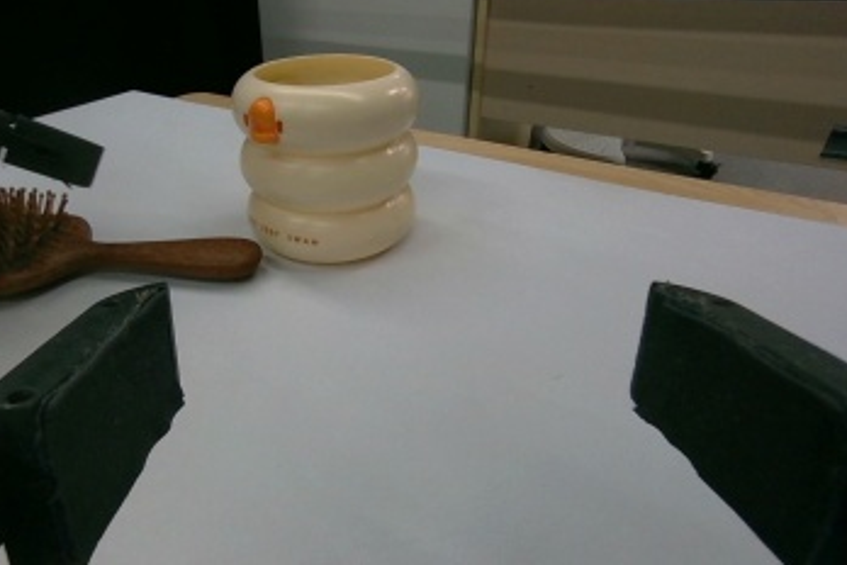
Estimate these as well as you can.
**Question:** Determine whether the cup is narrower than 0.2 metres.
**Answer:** Yes.

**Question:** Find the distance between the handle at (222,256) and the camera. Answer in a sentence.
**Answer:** Seen from the camera, the handle at (222,256) lies at a depth of 0.285 metres.

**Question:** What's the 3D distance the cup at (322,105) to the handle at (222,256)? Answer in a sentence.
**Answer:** The vector from the cup at (322,105) to the handle at (222,256) has a length of 0.096 metres.

